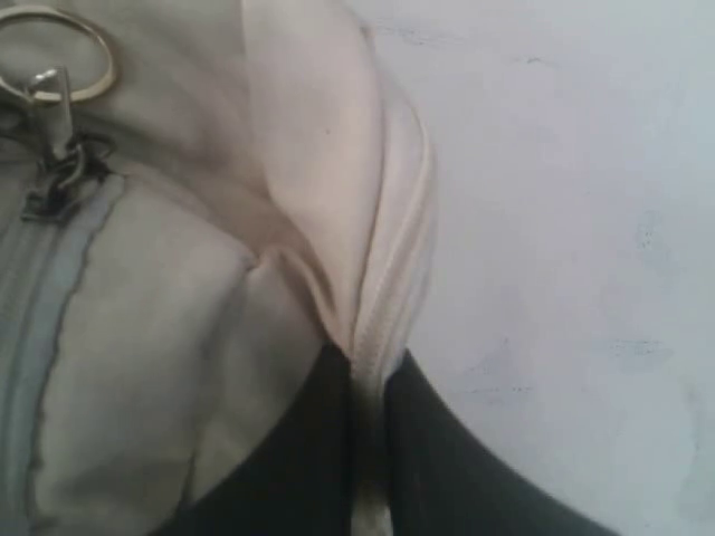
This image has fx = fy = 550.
Operator: Distance between pixel x=659, y=92 and pixel x=438, y=493 please
I need it in centimeters. Number only.
Robot: 24
Operator: Which is closer: pixel x=607, y=153, pixel x=41, y=161?
Robot: pixel x=41, y=161
Operator: Pixel x=272, y=259 is how far from the camera? I need it in centimeters. Number only.
Robot: 17
Operator: i need the depth for pixel x=438, y=493
I need it in centimeters. Number only.
Robot: 7
Operator: Tell me the distance from the viewpoint to pixel x=256, y=264. I need it in centimeters. Number only.
Robot: 17
Operator: What distance separates pixel x=546, y=107 from the camera? I need it in centimeters. Number only.
Robot: 24
Operator: I'd like the distance from the camera to pixel x=659, y=92. I need it in centimeters. Number only.
Robot: 25
